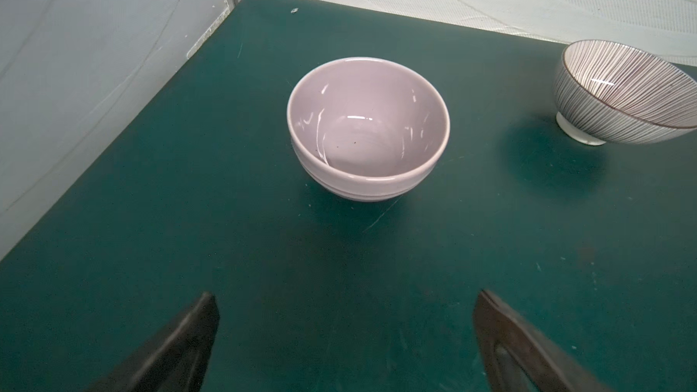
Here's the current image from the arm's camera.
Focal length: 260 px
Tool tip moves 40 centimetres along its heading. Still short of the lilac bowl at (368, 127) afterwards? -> nope
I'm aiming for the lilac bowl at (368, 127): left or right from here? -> right
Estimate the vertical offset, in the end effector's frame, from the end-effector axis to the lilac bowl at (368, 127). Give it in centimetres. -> up by 0.8 centimetres
